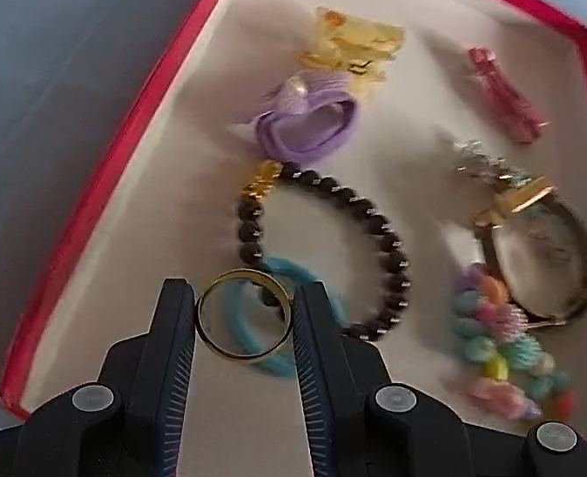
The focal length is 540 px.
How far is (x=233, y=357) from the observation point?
15.7cm

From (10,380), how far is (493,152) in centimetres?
21.4

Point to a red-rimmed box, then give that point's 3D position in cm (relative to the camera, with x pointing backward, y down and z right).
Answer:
[127,146], at (-15.7, -2.7, -5.1)

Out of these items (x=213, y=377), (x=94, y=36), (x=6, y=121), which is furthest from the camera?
(x=94, y=36)

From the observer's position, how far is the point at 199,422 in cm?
14.7

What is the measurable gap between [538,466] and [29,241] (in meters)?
0.153

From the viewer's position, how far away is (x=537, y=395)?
0.581 feet

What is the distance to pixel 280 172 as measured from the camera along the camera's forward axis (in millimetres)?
191

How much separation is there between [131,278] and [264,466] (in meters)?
0.070

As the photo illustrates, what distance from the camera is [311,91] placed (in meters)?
0.202

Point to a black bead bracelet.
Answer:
(379, 233)

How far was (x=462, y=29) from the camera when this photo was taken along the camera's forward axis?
27.6cm

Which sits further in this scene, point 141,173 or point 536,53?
point 536,53

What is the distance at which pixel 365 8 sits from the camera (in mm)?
260

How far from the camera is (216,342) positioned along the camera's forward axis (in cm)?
15.8

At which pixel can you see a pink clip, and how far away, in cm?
(507, 94), 24.5 cm

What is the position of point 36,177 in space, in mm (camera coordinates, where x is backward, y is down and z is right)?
(-168, -19, -88)

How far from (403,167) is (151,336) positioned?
0.143 m

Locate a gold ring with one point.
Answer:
[224,345]

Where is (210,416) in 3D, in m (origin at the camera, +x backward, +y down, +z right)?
(-0.149, 0.052, -0.023)

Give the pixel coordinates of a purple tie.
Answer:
(306, 120)
